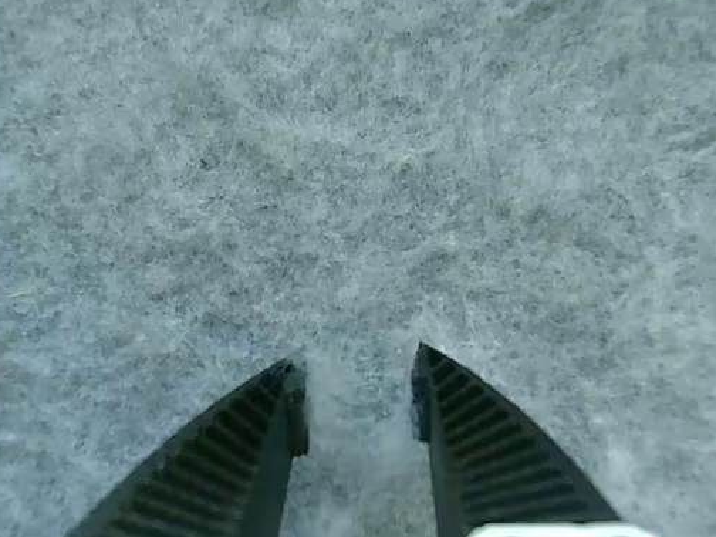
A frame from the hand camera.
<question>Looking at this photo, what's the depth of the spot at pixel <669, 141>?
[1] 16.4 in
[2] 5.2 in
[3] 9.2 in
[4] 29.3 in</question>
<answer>2</answer>
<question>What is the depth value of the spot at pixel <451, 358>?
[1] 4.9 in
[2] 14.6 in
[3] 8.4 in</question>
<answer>1</answer>
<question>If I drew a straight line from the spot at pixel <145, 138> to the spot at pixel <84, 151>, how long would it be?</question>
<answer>0.5 in</answer>
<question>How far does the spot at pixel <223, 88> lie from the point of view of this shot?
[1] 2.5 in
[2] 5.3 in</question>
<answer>2</answer>
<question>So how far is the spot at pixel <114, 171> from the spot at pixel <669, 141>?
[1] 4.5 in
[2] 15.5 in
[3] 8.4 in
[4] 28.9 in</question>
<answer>1</answer>
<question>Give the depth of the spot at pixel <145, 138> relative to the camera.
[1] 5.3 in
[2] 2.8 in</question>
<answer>1</answer>
